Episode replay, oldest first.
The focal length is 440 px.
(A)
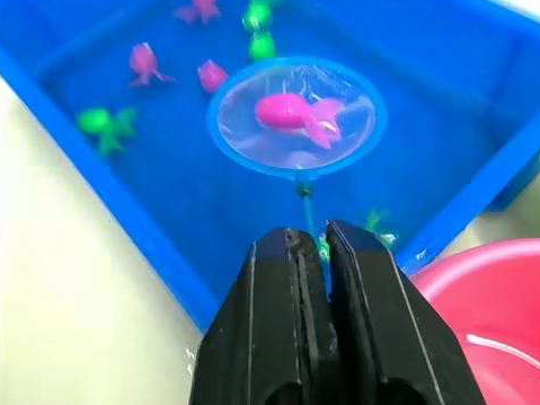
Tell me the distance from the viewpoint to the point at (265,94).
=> 8.0 in
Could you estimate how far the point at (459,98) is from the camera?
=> 9.3 in
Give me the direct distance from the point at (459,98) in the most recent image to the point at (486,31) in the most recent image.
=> 1.6 in
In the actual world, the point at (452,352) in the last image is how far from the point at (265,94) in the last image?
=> 6.4 in
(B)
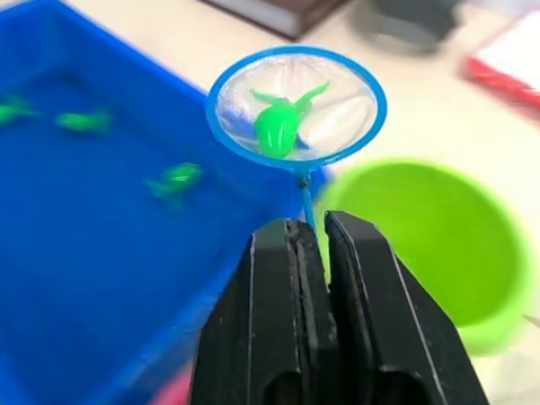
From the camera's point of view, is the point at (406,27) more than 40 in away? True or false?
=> false
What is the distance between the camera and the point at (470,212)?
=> 9.4 in
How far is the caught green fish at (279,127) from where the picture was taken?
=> 7.3 in
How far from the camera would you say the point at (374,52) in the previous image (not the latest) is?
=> 10.5 in
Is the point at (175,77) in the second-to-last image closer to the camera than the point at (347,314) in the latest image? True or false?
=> false
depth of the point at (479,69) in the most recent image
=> 17.7 in
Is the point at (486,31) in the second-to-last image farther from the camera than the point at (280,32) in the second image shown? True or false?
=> false
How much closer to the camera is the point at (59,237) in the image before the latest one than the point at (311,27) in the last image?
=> 9.5 in
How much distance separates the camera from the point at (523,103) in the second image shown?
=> 17.1 in
